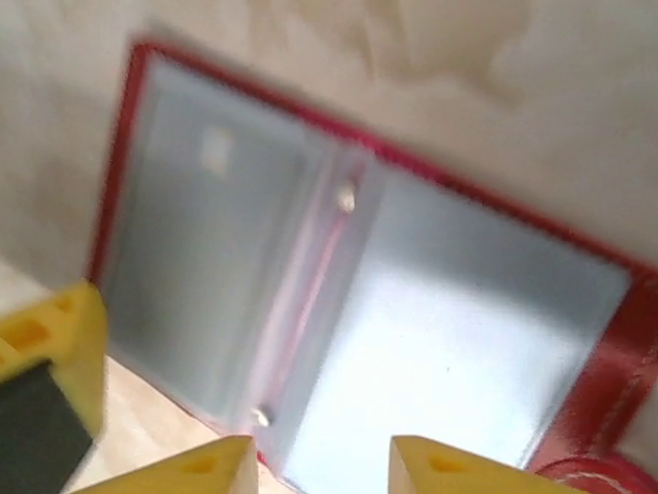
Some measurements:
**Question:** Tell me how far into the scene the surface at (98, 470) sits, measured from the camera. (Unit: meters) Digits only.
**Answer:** 0.222

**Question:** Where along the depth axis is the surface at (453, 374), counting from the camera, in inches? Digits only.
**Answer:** 5.5

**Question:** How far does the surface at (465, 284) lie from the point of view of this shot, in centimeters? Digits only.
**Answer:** 13.5

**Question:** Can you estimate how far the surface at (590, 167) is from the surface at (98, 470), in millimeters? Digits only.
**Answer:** 206

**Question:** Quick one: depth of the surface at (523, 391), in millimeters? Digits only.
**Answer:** 132

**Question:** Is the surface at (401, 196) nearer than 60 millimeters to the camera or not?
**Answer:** No.

